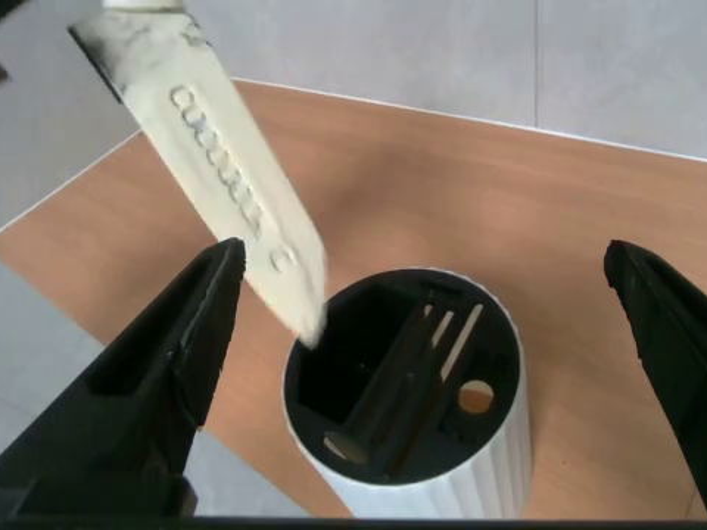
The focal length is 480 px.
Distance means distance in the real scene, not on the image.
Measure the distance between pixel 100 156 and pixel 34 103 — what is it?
0.145 metres

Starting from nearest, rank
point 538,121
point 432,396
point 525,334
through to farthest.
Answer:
1. point 432,396
2. point 525,334
3. point 538,121

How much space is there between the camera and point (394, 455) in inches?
10.23

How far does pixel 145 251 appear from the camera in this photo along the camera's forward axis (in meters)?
0.827

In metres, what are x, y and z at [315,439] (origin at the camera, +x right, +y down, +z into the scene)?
(-0.020, 0.099, 0.278)

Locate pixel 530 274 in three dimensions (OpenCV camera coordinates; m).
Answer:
(0.214, 0.011, 0.566)

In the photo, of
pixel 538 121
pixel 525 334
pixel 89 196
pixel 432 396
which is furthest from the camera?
pixel 89 196

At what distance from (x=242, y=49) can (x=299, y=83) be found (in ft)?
0.524

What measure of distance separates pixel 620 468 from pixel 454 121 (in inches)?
23.76

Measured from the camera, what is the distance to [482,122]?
2.560ft

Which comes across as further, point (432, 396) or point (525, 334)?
point (525, 334)

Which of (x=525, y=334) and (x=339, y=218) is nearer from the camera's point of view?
(x=525, y=334)

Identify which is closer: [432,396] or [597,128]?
[432,396]

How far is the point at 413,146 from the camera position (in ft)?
2.681

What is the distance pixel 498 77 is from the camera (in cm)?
70.2

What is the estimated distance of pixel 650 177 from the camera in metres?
0.610

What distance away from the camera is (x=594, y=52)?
0.589m

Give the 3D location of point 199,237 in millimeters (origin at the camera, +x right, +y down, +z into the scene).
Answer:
(-242, -44, 797)

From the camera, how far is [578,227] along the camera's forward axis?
0.595 metres

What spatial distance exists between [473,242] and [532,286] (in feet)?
0.353

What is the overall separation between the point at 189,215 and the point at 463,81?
1.660 feet

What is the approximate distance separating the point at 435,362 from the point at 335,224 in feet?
1.529

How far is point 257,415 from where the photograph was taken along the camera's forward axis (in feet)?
1.764
